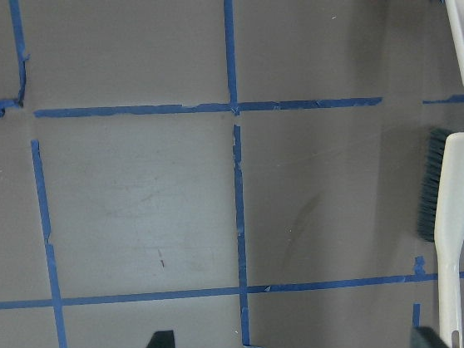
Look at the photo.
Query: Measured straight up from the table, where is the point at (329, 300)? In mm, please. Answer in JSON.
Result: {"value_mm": 0}
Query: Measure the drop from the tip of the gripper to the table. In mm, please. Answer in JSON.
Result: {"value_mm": 338}
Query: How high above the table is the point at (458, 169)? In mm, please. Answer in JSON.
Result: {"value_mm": 55}
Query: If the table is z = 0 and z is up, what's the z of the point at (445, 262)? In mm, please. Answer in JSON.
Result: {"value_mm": 58}
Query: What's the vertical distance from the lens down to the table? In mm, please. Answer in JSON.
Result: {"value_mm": 483}
